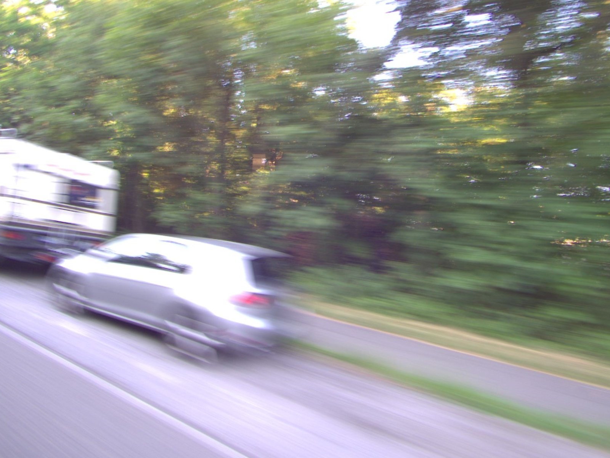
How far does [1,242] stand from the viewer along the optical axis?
23.3 ft

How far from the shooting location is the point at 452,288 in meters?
8.05

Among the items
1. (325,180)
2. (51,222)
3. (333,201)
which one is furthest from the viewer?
(325,180)

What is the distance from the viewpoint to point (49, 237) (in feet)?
26.0

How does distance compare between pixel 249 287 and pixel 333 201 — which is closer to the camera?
pixel 249 287

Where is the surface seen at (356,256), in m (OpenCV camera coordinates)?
(1.45, 0.74, 10.61)

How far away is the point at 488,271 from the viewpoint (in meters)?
7.75

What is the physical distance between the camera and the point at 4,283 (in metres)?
7.31

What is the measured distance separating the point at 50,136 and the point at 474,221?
55.7 feet

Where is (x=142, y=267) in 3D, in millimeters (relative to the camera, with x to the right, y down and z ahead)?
(-2271, 516, 5213)

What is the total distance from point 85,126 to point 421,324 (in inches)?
509

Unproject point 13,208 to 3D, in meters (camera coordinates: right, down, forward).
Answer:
(-5.72, -0.38, 7.27)

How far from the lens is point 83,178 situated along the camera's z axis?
28.2 ft

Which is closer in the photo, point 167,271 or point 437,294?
point 167,271

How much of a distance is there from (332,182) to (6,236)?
7.69 m

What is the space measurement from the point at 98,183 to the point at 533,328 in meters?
10.1

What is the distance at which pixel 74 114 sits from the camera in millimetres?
15153

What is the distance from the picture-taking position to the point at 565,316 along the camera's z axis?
7.07 m

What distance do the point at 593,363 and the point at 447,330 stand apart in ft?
7.87

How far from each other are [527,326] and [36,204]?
10.2 meters

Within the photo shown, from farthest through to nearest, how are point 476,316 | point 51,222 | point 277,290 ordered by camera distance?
point 476,316 → point 51,222 → point 277,290

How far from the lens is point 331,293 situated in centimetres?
970

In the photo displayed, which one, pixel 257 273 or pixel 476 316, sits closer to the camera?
pixel 257 273
